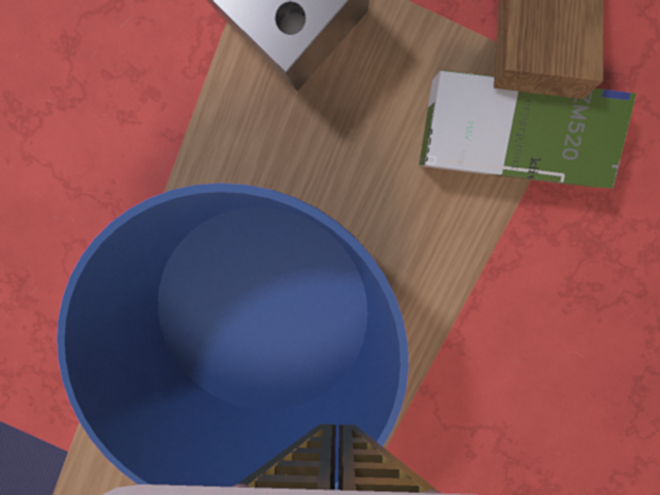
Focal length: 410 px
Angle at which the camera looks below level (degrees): 79
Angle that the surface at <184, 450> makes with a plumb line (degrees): 9
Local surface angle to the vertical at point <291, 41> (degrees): 90
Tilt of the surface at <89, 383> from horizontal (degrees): 84
